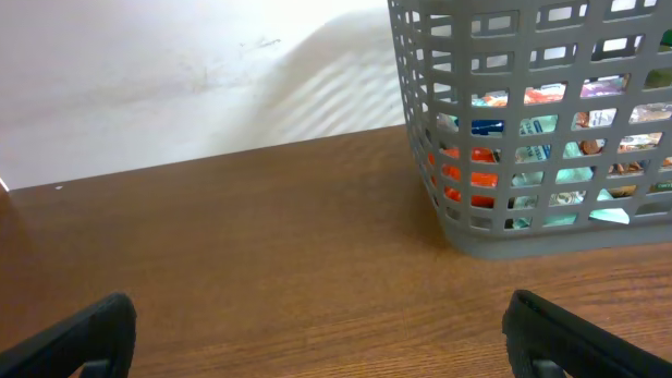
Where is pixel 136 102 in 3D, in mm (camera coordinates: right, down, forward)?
(-327, -141, 574)

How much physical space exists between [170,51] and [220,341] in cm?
44.6

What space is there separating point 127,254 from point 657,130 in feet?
1.696

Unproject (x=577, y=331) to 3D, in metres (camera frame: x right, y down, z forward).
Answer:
(0.047, 0.028, 0.068)

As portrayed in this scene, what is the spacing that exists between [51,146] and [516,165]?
71.2 centimetres

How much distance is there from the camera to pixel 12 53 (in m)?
0.524

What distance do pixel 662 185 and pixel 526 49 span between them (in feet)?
0.557

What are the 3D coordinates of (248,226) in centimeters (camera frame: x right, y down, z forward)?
(-10.7, 4.5, 43.5)

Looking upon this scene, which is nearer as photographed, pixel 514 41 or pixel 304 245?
pixel 514 41

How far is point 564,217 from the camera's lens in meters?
0.301

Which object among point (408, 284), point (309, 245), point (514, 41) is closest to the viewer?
point (514, 41)

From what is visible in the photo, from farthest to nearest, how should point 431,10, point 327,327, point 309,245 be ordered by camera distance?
point 309,245, point 327,327, point 431,10

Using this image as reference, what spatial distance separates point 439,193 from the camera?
332mm

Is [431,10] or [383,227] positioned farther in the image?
[383,227]

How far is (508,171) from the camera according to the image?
0.272 metres

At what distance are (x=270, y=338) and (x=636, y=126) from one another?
0.315m

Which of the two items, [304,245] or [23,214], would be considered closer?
[304,245]

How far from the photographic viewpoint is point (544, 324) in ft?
0.249

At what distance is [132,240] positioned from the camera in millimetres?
443

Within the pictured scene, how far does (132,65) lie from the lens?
0.545 meters

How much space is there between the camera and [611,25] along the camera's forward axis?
20.2 cm

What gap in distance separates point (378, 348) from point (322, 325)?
51 mm

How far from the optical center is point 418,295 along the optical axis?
1.017 feet
